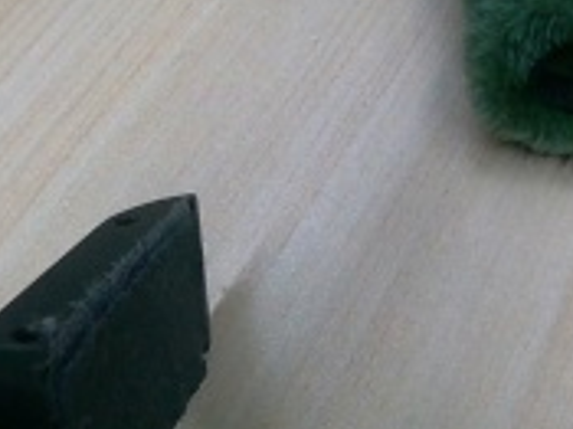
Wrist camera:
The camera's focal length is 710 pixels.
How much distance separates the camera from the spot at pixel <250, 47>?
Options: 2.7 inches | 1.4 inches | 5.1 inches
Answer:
5.1 inches
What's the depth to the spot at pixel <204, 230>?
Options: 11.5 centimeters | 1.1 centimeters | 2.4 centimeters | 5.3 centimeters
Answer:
11.5 centimeters
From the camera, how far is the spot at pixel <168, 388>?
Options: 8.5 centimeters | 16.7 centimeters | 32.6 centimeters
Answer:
8.5 centimeters
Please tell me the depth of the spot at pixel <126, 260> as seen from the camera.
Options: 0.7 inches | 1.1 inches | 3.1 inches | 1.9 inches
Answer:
3.1 inches
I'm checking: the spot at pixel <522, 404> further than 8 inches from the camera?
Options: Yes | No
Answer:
No
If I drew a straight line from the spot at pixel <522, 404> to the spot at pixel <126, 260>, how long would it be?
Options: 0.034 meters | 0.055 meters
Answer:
0.055 meters
